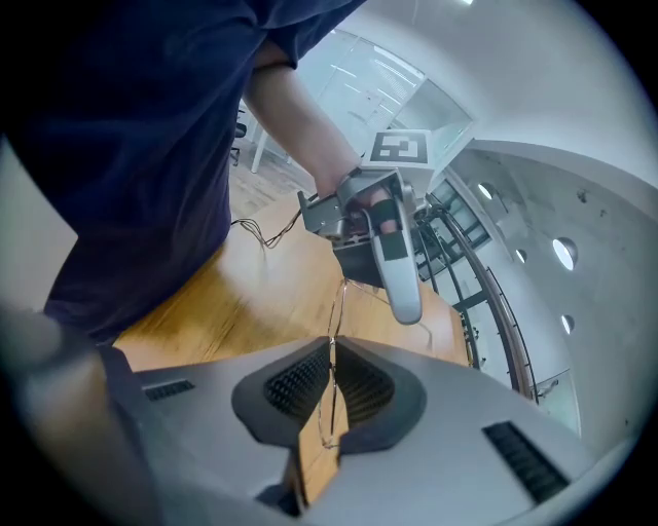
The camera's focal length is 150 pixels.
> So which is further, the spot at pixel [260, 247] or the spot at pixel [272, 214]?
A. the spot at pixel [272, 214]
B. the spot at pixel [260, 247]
A
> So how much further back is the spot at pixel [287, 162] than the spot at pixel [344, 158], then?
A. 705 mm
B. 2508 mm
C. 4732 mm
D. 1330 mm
B
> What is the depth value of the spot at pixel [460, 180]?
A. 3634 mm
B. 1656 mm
A
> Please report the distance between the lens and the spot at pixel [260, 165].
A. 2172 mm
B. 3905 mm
A
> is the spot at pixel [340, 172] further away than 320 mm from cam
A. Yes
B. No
B
